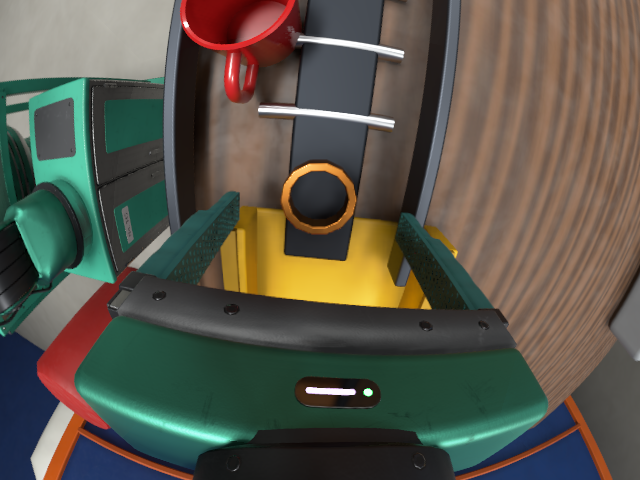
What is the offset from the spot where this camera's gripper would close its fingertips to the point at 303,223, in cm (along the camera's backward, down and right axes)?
(-3.8, 0.4, -1.5)

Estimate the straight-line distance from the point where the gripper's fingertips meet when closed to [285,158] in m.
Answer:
0.082

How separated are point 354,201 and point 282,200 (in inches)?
2.55

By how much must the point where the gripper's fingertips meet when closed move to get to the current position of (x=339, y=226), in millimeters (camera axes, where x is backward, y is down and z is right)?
(-39, 7, 18)

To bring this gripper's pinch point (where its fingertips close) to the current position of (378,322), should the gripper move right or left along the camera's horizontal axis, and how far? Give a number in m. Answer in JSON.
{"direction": "right", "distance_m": 0.017}

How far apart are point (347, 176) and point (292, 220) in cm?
6.5

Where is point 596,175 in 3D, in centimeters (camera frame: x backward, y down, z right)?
(-24.1, -10.1, 43.2)

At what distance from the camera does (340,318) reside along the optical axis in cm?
7.4

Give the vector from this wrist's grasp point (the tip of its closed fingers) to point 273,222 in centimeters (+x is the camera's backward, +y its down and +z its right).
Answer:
(-6.6, 0.1, -4.9)

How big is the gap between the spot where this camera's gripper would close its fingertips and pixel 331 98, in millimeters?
107

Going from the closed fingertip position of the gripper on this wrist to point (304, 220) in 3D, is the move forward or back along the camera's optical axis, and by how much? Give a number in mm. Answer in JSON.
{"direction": "forward", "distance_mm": 44}

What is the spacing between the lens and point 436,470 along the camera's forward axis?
0.105 feet

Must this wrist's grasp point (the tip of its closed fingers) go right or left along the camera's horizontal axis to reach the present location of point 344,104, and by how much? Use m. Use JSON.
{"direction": "right", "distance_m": 0.022}

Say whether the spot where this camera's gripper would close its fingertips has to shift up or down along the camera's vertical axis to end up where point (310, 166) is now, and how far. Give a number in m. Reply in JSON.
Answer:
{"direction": "up", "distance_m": 0.044}

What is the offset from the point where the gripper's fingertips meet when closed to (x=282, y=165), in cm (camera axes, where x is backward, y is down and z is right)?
(-4.7, -5.5, -3.7)

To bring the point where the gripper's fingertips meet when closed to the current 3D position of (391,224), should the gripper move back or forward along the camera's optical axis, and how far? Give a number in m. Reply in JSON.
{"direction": "forward", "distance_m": 0.068}

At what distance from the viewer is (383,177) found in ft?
0.852

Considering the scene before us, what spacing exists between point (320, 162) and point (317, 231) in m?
0.065

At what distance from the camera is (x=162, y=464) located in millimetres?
811

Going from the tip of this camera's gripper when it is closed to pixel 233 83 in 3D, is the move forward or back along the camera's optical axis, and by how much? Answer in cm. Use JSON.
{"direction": "back", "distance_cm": 5.6}
